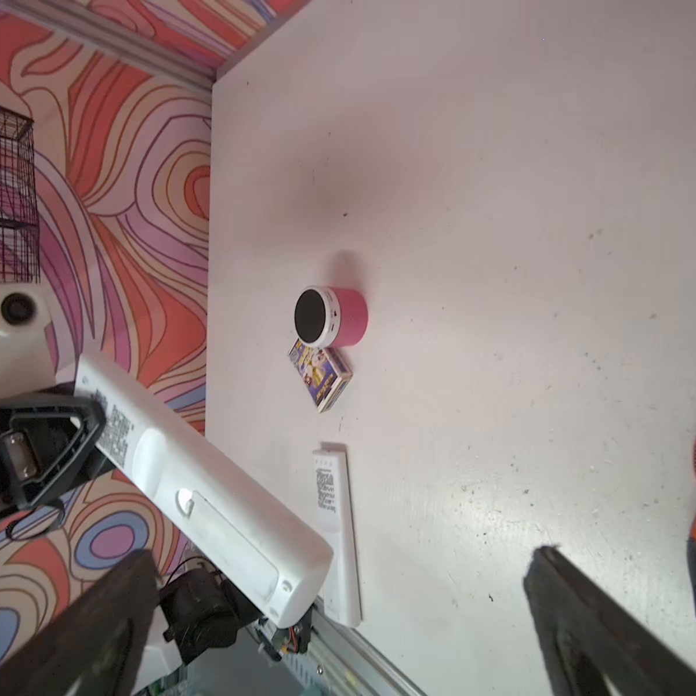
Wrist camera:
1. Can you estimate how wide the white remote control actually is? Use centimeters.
4.4 cm
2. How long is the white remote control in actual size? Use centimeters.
18.1 cm
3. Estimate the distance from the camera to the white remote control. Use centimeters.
19.2 cm
